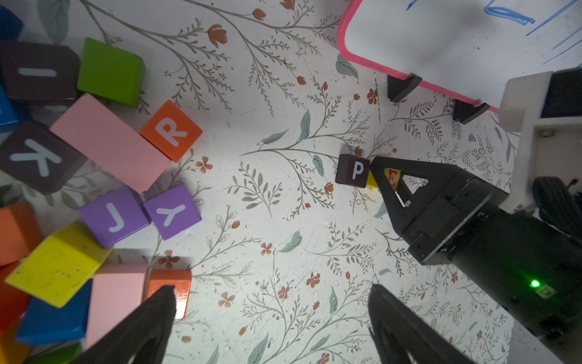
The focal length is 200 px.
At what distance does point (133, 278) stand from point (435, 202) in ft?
0.74

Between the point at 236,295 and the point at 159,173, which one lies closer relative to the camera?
the point at 159,173

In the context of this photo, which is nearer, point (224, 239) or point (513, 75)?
point (224, 239)

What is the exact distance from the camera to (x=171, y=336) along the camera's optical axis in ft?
0.56

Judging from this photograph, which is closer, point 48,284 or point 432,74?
point 48,284

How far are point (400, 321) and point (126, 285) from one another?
0.17 m

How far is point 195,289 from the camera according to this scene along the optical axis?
17.5 centimetres

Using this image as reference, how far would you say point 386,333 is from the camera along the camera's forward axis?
0.272ft

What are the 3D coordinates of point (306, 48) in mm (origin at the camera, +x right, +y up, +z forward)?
(29, 118, 194)

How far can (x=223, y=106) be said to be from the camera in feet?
0.56

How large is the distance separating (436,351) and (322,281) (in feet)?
0.60

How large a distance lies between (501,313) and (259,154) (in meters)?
0.60

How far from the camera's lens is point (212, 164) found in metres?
0.17

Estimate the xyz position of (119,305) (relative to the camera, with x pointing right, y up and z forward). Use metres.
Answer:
(-0.109, -0.081, 0.141)

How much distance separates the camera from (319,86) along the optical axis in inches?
8.00

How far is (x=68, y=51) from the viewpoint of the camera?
0.12m

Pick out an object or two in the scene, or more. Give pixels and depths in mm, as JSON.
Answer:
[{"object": "long pink bar", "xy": [110, 142], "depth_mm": 130}]

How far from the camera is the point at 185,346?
176 mm
